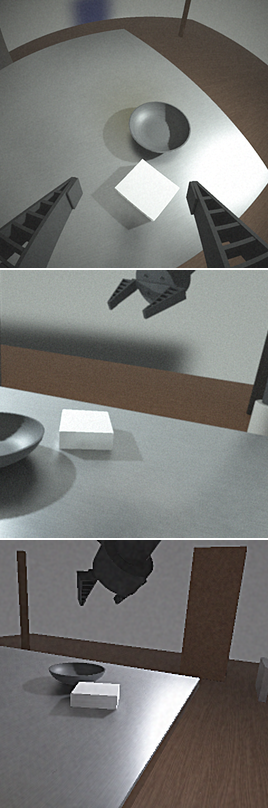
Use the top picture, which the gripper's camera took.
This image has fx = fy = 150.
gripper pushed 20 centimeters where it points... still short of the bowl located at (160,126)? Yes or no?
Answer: Yes.
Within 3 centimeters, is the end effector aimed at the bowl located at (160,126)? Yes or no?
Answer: No.
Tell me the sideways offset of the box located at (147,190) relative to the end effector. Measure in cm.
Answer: 0.7 centimeters to the right.
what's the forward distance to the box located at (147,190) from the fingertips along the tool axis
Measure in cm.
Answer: 14.0 centimeters.
